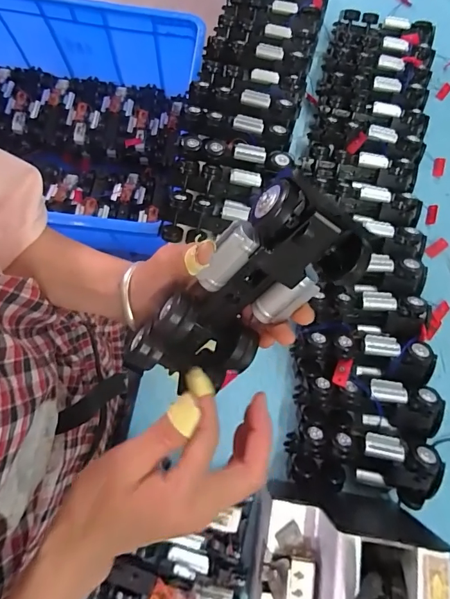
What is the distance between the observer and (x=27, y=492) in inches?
13.01

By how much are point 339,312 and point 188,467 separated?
0.386 m

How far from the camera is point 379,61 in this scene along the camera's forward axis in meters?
0.617

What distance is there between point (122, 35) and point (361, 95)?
0.530 m

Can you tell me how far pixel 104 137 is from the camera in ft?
2.926

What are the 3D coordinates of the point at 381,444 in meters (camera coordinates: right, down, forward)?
(0.205, 0.172, 0.577)

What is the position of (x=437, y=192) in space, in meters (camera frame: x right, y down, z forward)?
(0.381, -0.196, 0.660)

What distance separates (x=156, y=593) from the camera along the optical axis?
1.775ft

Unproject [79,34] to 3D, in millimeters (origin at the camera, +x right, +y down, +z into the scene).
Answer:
(-328, -589, 749)

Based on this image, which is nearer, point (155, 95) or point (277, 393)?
point (277, 393)

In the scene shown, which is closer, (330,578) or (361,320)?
(330,578)

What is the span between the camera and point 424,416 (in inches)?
23.08

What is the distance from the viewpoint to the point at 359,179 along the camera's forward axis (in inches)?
24.96

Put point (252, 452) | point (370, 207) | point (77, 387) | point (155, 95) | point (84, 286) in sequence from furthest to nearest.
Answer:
point (155, 95), point (370, 207), point (77, 387), point (84, 286), point (252, 452)

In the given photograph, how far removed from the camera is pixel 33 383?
318mm

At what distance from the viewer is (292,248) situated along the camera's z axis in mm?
242

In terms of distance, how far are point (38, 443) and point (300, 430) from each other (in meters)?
0.347

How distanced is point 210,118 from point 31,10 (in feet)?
1.680

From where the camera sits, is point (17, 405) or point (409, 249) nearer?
point (17, 405)

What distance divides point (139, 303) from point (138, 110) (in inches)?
29.19

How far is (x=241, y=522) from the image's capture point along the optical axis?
58.2cm

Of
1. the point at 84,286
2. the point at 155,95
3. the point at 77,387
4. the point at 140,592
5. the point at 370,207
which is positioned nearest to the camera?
the point at 84,286

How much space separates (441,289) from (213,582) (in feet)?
1.637
